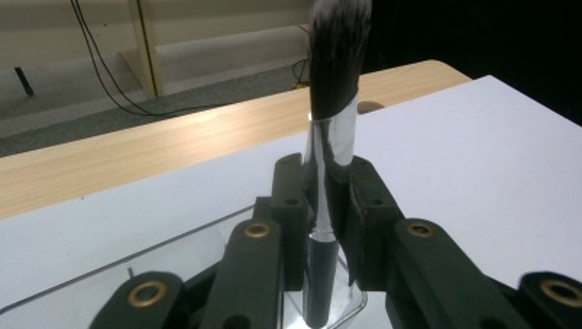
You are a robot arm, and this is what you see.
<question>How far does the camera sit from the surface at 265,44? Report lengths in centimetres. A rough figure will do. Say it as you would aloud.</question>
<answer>One hundred ninety-one centimetres.</answer>
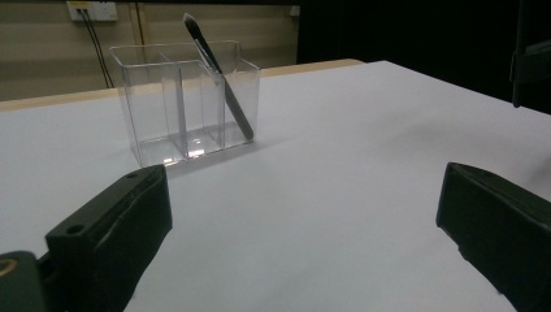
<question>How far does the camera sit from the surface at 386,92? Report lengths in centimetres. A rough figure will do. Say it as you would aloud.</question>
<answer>Fifty-one centimetres.</answer>
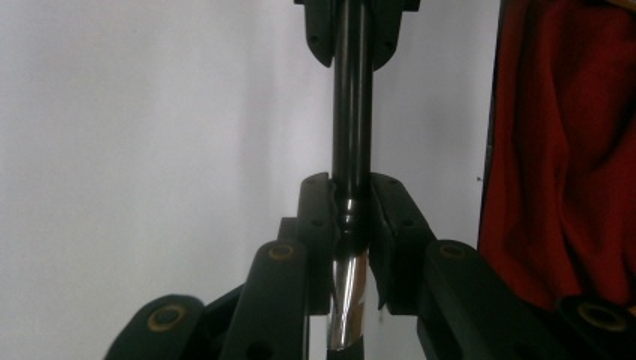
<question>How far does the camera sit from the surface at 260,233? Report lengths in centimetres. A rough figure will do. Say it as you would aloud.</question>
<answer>Fifteen centimetres.</answer>
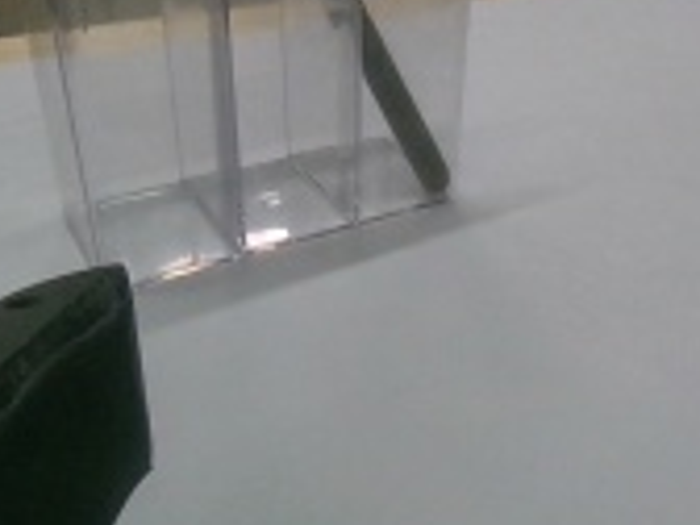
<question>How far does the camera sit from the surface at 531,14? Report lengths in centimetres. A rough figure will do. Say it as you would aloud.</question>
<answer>Fifty centimetres.</answer>
